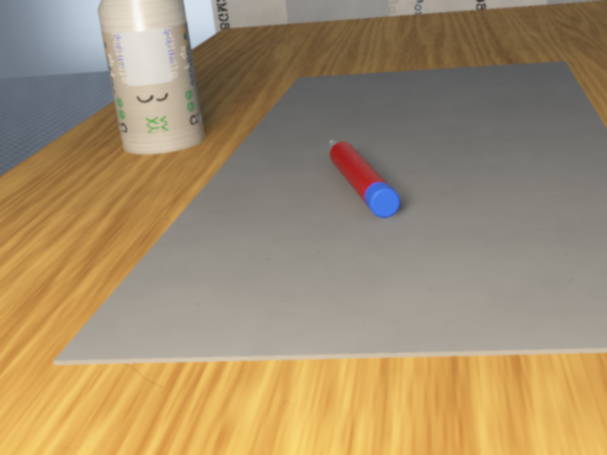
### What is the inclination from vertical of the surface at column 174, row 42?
0°

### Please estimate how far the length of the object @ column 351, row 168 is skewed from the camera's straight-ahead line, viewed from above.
8°

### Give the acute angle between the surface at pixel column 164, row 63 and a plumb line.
0°

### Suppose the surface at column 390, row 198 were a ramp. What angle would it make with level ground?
90°

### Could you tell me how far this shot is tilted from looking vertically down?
70°

